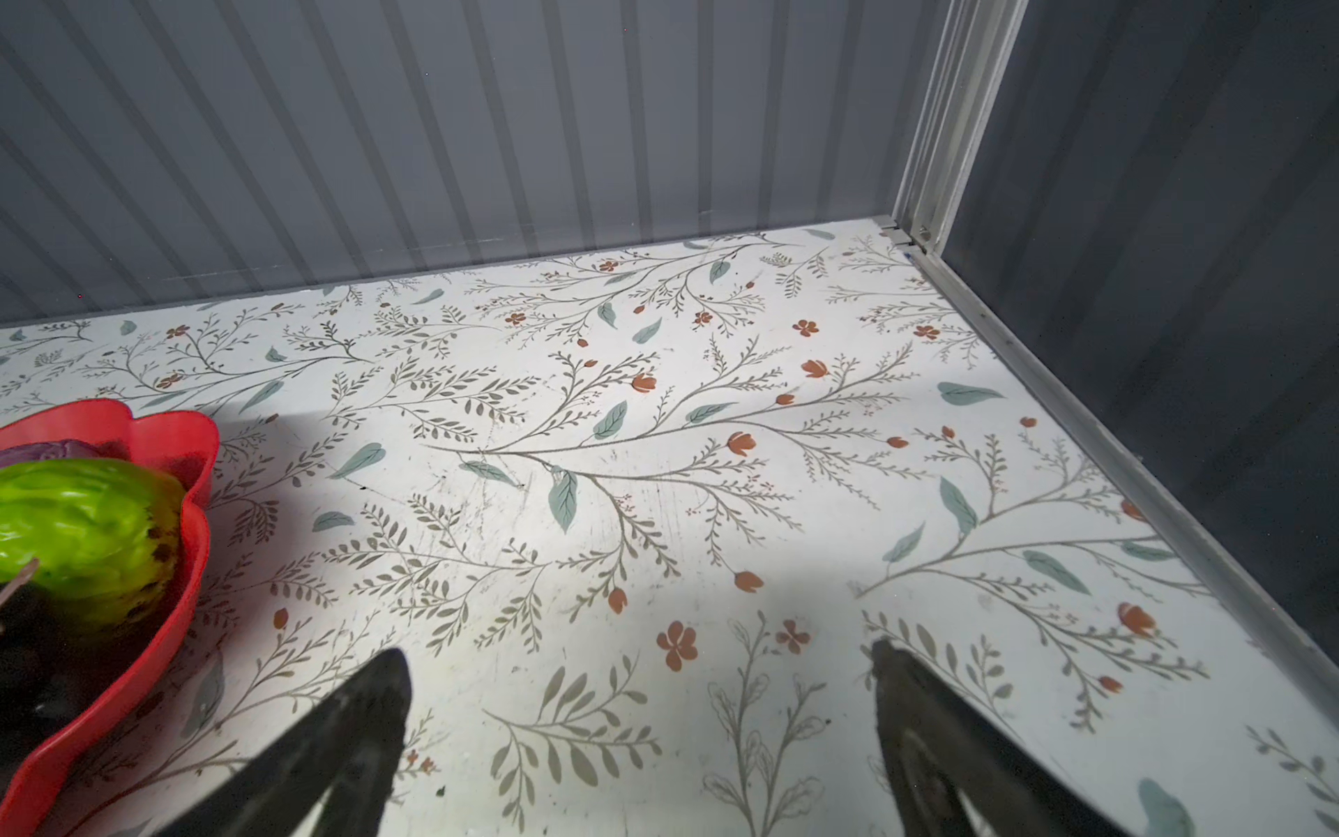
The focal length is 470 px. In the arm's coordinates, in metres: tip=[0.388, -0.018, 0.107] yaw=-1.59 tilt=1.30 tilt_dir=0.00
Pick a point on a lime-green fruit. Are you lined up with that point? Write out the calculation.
Lime-green fruit: pixel (91, 515)
Spot straight below the gripper: (662, 790)
Offset right in the picture ~ -0.217 m
Offset up in the picture ~ 0.076 m
Picture right, in the arm's axes = (cos(yaw), sin(yaw)) = (cos(-1.59), sin(-1.59)) = (-0.019, -1.000)
Picture up, in the arm's axes = (-sin(yaw), cos(yaw)) = (1.000, -0.019)
Move = offset right * picture right + offset up * picture up = -0.217 * (-0.019, -1.000) + 0.076 * (1.000, -0.019) = (0.080, 0.216) m
Target = tip + move = (0.388, -0.018) + (0.080, 0.216) = (0.468, 0.198) m
Distance to move = sqrt(0.080**2 + 0.216**2) = 0.230 m
Lined up (within 0.02 m)? 0.230 >= 0.02, so no
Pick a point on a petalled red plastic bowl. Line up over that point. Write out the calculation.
Petalled red plastic bowl: pixel (169, 443)
Spot straight below the gripper: (662, 790)
Offset right in the picture ~ -0.244 m
Offset up in the picture ~ 0.132 m
Picture right, in the arm's axes = (cos(yaw), sin(yaw)) = (cos(-1.59), sin(-1.59)) = (-0.019, -1.000)
Picture up, in the arm's axes = (-sin(yaw), cos(yaw)) = (1.000, -0.019)
Move = offset right * picture right + offset up * picture up = -0.244 * (-0.019, -1.000) + 0.132 * (1.000, -0.019) = (0.137, 0.241) m
Target = tip + move = (0.388, -0.018) + (0.137, 0.241) = (0.525, 0.223) m
Distance to move = sqrt(0.137**2 + 0.241**2) = 0.277 m
Lined up to begin with (within 0.02 m)? 0.277 >= 0.02, so no
